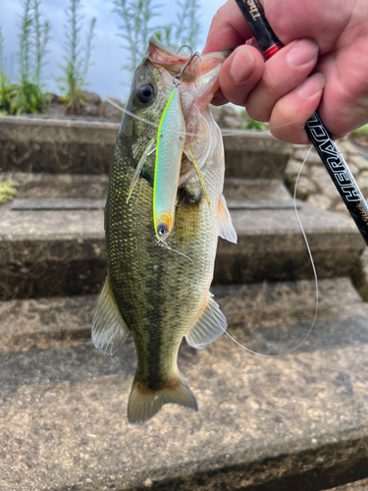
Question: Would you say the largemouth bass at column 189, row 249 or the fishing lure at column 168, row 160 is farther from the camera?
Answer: Probably the largemouth bass.

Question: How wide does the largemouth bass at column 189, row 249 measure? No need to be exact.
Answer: It's about 7 centimetres across.

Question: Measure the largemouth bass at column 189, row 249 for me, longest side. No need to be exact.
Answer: Best guess, 22 centimetres.

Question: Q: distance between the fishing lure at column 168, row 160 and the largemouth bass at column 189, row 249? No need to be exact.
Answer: I get 6 centimetres.

